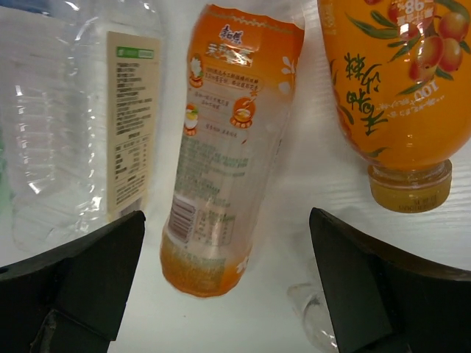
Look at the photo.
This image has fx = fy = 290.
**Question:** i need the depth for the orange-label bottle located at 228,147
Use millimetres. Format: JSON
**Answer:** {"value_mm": 153}

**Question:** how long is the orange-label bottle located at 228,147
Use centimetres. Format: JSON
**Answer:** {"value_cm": 16.8}

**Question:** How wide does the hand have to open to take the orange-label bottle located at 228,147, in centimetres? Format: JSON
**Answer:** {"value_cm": 5.3}

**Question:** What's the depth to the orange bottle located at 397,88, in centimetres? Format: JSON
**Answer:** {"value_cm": 11.1}

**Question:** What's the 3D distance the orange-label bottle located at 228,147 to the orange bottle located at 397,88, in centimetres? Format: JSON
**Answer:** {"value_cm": 8.1}

